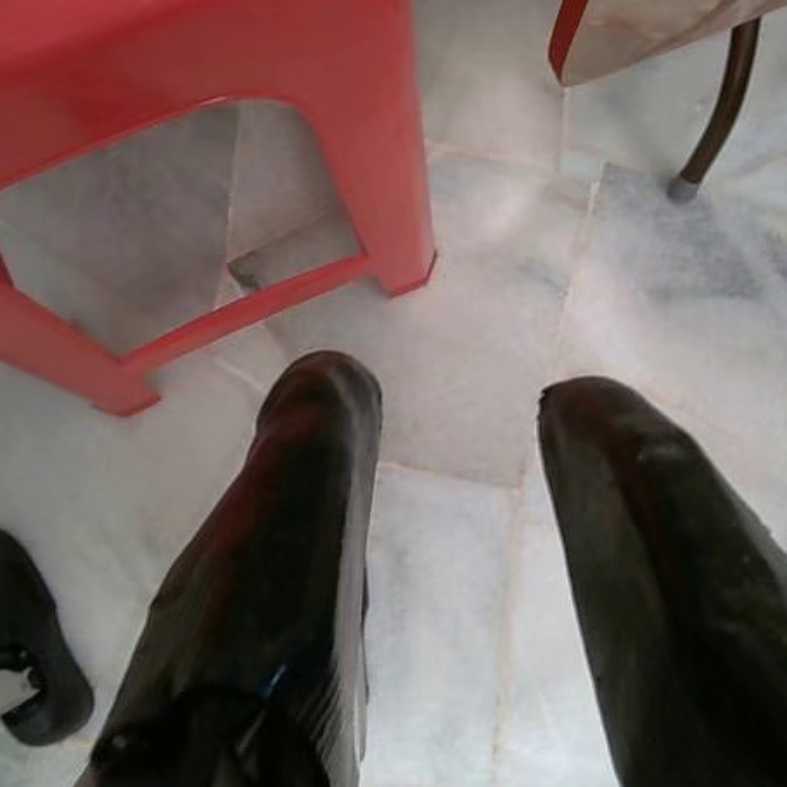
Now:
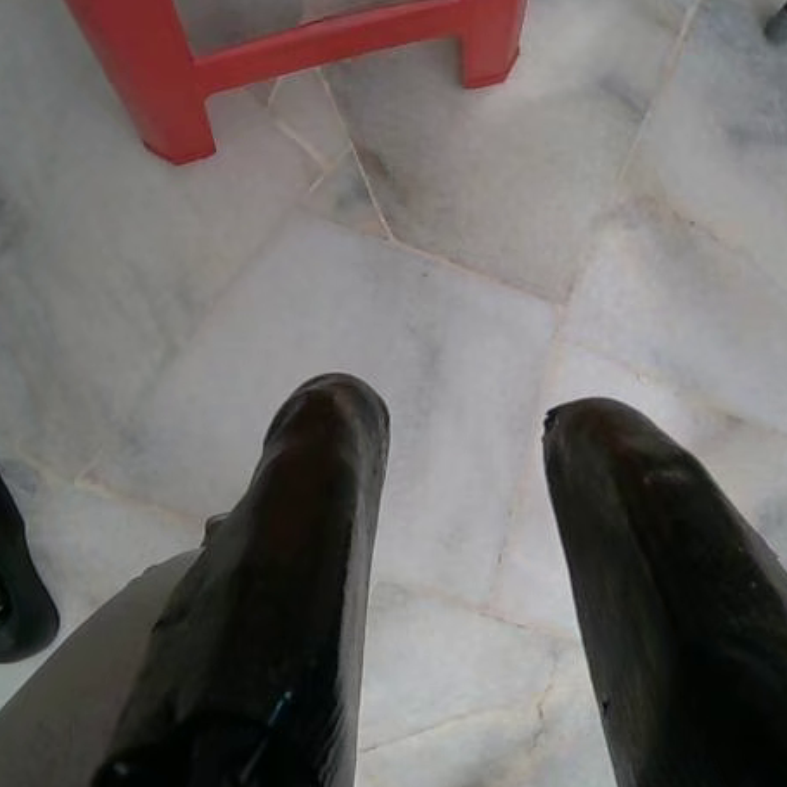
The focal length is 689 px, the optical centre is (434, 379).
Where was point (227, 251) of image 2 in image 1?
[185, 491]
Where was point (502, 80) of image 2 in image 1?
[425, 282]
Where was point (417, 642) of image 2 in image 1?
out of view
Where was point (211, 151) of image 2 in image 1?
[156, 399]
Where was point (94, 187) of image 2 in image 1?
[49, 451]
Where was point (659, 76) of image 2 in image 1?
[575, 253]
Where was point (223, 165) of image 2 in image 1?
[171, 409]
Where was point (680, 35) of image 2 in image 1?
[588, 210]
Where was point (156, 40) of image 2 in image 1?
[80, 358]
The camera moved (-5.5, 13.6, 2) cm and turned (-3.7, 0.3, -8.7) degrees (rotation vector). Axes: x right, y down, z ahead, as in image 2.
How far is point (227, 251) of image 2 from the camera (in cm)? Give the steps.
Match in image 1: (185, 491)
Lens distortion: small
With the camera's turn undone = (185, 491) rotated by (3.7, -0.3, 8.7) degrees = (172, 407)
Shift in y = 407 - 251 = 156 px
Pixels from centre = 407 - 379 = 28 px
Depth = (focal length × move down - pixels from centre × move ahead) / shift = (689 × 13.6 - 28 × 2) / 156 = (9370.4 - 56) / 156 = 9314.4 / 156 = 59.7 cm
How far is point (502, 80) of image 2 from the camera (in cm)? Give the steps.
Match in image 1: (425, 282)
Lens distortion: small
With the camera's turn undone = (425, 282) rotated by (3.7, -0.3, 8.7) degrees = (440, 236)
Shift in y = 236 - 80 = 156 px
Pixels from centre = 236 - 379 = -143 px
Depth = (focal length × move down - pixels from centre × move ahead) / shift = (689 × 13.6 - (-143) × 2) / 156 = (9370.4 - (-286)) / 156 = 9656.4 / 156 = 61.9 cm
